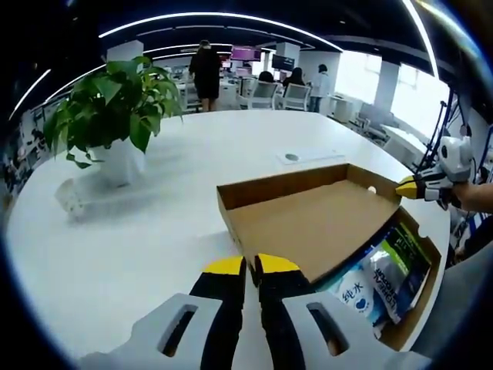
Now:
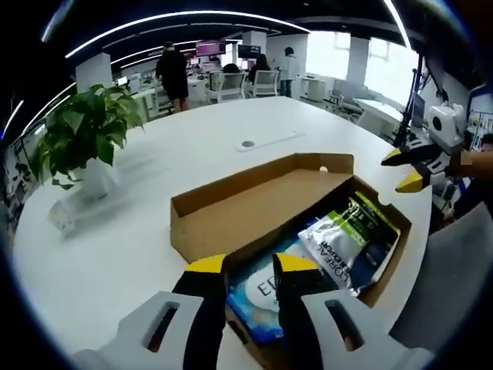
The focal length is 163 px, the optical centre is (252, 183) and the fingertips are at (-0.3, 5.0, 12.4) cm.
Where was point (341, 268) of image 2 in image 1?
[390, 295]
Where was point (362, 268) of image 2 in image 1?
[405, 295]
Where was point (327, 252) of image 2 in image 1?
[381, 279]
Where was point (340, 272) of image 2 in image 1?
[390, 299]
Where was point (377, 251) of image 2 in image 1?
[416, 280]
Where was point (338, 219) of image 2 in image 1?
[388, 248]
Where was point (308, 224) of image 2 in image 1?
[366, 252]
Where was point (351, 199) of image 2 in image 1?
[397, 229]
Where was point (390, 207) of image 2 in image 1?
[426, 240]
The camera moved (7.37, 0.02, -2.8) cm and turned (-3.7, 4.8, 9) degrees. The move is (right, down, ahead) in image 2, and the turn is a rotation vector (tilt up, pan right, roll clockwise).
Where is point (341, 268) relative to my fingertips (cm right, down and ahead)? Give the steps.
Match in image 1: (390, 295)
Lens distortion: too large to triangulate
Estimated depth ≈ 16.1 cm
Right of the camera ≈ 11.0 cm
Down from the camera ≈ 10.5 cm
Offset = (right, down, depth) - fingertips = (11.0, 10.5, 16.1) - (-0.3, 5.0, 12.4) = (11.3, 5.5, 3.7) cm
Between the fingers? no
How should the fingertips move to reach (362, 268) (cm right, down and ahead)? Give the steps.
Match in image 1: (405, 295)
Lens distortion: too large to triangulate
Estimated depth ≈ 15.4 cm
Right of the camera ≈ 14.2 cm
Down from the camera ≈ 11.0 cm
Offset = (right, down, depth) - fingertips = (14.2, 11.0, 15.4) - (-0.3, 5.0, 12.4) = (14.5, 6.0, 3.0) cm
Between the fingers? no
